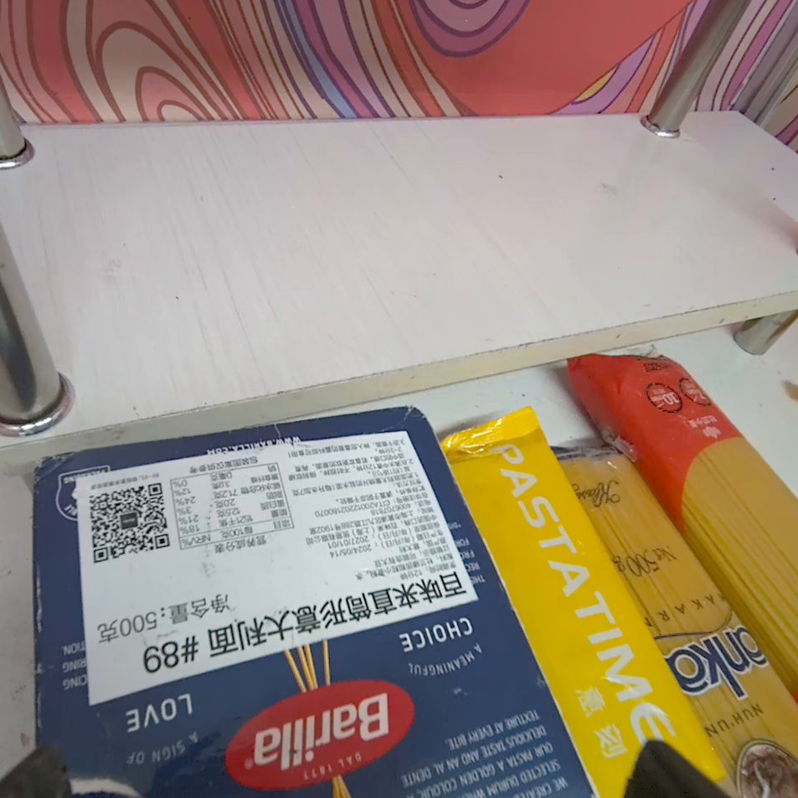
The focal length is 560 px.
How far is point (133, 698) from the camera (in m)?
0.15
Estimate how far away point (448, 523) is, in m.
0.20
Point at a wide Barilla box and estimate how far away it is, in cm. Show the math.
Position in the image: (299, 716)
Edge pixels: (38, 702), (547, 689)
Size in pixels = √((547 - 38)² + (702 - 689)²) = 509 px
Physical size ≈ 14.2 cm
Distance = focal length · physical size / size in pixels = 560 · 14.2 / 509 = 15.6 cm
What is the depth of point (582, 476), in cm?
28.2
